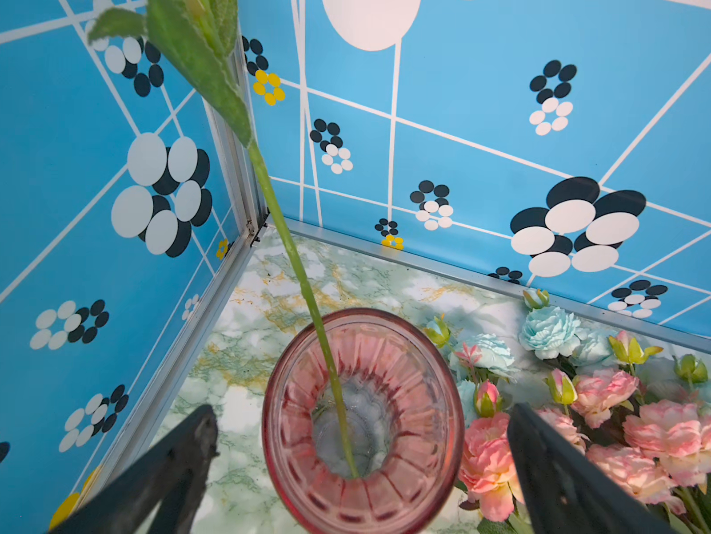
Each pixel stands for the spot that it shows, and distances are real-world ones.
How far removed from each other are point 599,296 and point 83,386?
68.8 centimetres

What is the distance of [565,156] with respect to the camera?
0.337 meters

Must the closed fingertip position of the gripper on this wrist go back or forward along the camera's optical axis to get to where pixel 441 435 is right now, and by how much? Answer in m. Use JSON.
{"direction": "forward", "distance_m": 0.059}

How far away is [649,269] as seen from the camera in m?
0.430

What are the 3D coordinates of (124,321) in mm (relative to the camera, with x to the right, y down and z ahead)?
(-236, 51, 309)

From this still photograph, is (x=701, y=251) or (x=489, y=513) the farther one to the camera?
(x=701, y=251)

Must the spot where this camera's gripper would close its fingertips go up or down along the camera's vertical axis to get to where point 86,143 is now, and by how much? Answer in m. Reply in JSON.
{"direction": "up", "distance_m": 0.132}

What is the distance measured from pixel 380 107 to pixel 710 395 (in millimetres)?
468

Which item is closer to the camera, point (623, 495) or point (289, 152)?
point (623, 495)

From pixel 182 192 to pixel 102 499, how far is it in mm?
336

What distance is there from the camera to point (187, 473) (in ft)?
0.280

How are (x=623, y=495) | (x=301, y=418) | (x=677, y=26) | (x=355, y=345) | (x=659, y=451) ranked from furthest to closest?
(x=659, y=451), (x=677, y=26), (x=355, y=345), (x=301, y=418), (x=623, y=495)

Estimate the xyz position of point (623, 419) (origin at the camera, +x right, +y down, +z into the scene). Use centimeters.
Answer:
(28.8, 15.4, 32.8)

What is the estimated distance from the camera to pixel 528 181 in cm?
37.0

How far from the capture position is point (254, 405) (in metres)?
0.342

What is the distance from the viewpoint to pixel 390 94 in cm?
32.3

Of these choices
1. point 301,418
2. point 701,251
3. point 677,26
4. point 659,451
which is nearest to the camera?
point 301,418

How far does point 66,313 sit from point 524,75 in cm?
45.4

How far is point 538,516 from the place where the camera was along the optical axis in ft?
0.274

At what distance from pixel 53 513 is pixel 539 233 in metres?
0.618

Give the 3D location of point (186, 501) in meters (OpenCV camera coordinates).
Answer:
(-0.046, 0.059, 0.085)

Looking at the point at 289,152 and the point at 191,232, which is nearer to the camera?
the point at 191,232

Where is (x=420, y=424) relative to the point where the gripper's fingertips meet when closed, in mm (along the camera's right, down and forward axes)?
(36, 36, 72)

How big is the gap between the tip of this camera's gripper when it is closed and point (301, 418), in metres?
0.081

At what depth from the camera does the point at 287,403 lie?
6.19 inches

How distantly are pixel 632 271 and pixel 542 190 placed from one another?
0.209 meters

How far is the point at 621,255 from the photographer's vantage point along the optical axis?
0.423 metres
